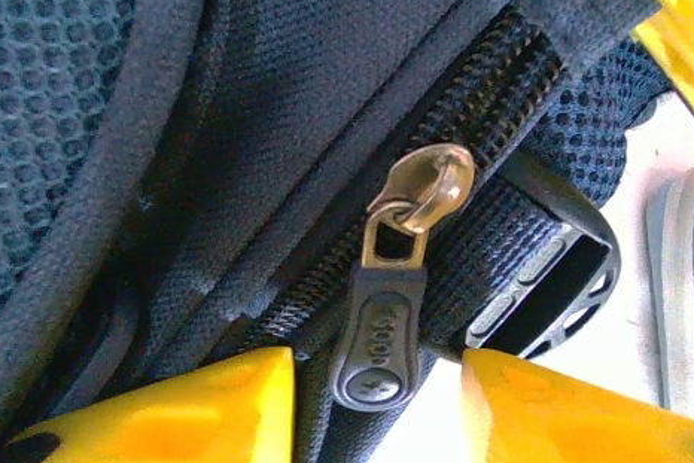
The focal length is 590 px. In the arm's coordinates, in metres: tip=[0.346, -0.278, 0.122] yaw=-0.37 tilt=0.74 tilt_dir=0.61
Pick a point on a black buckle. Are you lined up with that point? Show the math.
Black buckle: pixel (565, 280)
Spot straight below the gripper: (379, 378)
Error right in the picture ≈ 0.024 m
Error up in the picture ≈ 0.017 m
Picture right, in the arm's axes = (cos(yaw), sin(yaw)) = (cos(-0.37), sin(-0.37)) = (0.932, -0.362)
Picture up, in the arm's axes = (-sin(yaw), cos(yaw)) = (0.362, 0.932)
Move = error right × picture right + error up × picture up = 0.024 × (0.932, -0.362) + 0.017 × (0.362, 0.932) = (0.029, 0.007) m
Target = tip + move = (0.346, -0.278) + (0.029, 0.007) = (0.375, -0.271) m
Distance to move = √(0.029² + 0.007²) = 0.030 m
Lined up (within 0.02 m)? 0.030 ≥ 0.02, so no
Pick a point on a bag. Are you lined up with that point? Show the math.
Bag: pixel (177, 51)
Spot straight below the gripper: (379, 378)
Error right in the picture ≈ -0.036 m
Error up in the picture ≈ 0.042 m
Picture right, in the arm's axes = (cos(yaw), sin(yaw)) = (cos(-0.37), sin(-0.37)) = (0.932, -0.362)
Picture up, in the arm's axes = (-sin(yaw), cos(yaw)) = (0.362, 0.932)
Move = error right × picture right + error up × picture up = -0.036 × (0.932, -0.362) + 0.042 × (0.362, 0.932) = (-0.018, 0.052) m
Target = tip + move = (0.346, -0.278) + (-0.018, 0.052) = (0.328, -0.226) m
Distance to move = √((-0.018)² + 0.052²) = 0.055 m
Lined up (within 0.02 m)? 0.055 ≥ 0.02, so no
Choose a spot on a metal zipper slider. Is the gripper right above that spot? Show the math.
Metal zipper slider: pixel (426, 188)
Spot straight below the gripper: (379, 378)
Error right in the picture ≈ -0.006 m (measured in the arm's xy plane; from this camera angle, the point appears right of the landing spot)
Error up in the picture ≈ 0.029 m
Picture right, in the arm's axes = (cos(yaw), sin(yaw)) = (cos(-0.37), sin(-0.37)) = (0.932, -0.362)
Picture up, in the arm's axes = (-sin(yaw), cos(yaw)) = (0.362, 0.932)
Move = error right × picture right + error up × picture up = -0.006 × (0.932, -0.362) + 0.029 × (0.362, 0.932) = (0.005, 0.029) m
Target = tip + move = (0.346, -0.278) + (0.005, 0.029) = (0.351, -0.249) m
Distance to move = √(0.005² + 0.029²) = 0.029 m
Lined up (within 0.02 m)? 0.029 ≥ 0.02, so no
